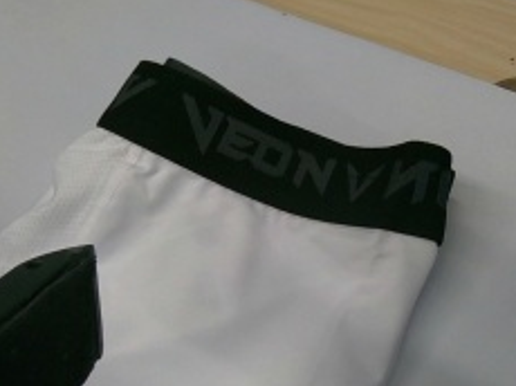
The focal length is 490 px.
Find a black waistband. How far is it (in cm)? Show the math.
Location: (373, 187)
Edge pixels: (114, 98), (445, 205)
Size in the image = √((445 − 114)² + (205 − 98)²) = 348 px
True size ≈ 14.6 cm
Distance = focal length × true size ÷ size in the image = 490 × 14.6 ÷ 348 = 20.6 cm
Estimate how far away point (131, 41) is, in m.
0.310
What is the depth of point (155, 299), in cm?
20.4
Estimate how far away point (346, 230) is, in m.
0.189
